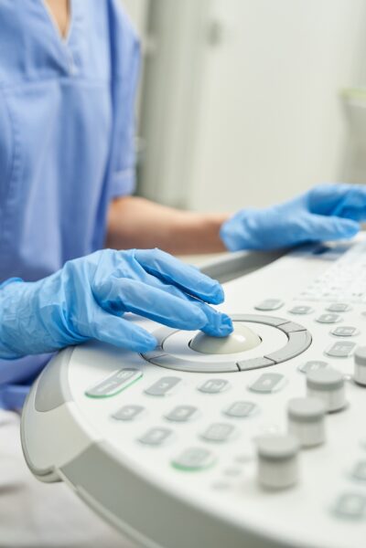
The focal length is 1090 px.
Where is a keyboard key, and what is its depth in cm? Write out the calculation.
Pixel: (114, 383)
Edge pixels: (85, 395), (140, 371)
Size in the image = sqrt((140 - 85)**2 + (395 - 371)**2) = 60 px
Actual size ~ 3.1 cm
Depth = focal length * actual size / size in the image = 1090 * 3.1 / 60 = 56.3 cm
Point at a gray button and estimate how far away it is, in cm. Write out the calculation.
Pixel: (193, 364)
Edge pixels: (149, 360), (238, 369)
Size in the image = sqrt((238 - 149)**2 + (369 - 360)**2) = 89 px
Actual size ~ 4.8 cm
Depth = focal length * actual size / size in the image = 1090 * 4.8 / 89 = 58.8 cm
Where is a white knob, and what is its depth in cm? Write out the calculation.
Pixel: (277, 461)
Edge pixels: (277, 436), (277, 488)
Size in the image = 488 - 436 = 52 px
Actual size ~ 2.2 cm
Depth = focal length * actual size / size in the image = 1090 * 2.2 / 52 = 46.1 cm
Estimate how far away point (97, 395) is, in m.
0.549
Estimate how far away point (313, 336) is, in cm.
61.4
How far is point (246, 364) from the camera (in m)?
0.577
